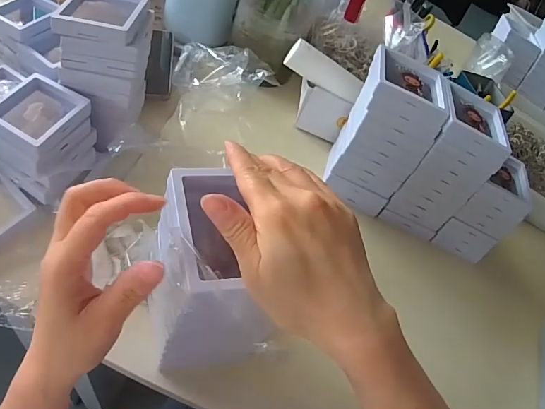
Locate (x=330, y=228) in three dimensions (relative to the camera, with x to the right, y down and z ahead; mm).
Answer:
(34, 14, 249)

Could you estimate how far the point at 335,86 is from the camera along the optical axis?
1.955 feet

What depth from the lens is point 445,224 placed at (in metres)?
0.57

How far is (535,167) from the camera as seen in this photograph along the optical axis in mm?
724

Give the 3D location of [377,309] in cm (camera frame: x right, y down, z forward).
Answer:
(6.2, 6.0, 24.3)

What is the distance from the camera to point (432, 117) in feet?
1.48

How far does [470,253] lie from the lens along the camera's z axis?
58.4cm

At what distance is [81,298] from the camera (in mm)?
230

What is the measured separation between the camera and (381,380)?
0.23m

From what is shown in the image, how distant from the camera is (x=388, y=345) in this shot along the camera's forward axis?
0.772ft

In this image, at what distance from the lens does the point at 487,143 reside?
442 millimetres

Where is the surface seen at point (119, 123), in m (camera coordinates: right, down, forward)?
(-0.175, -0.093, 0.474)
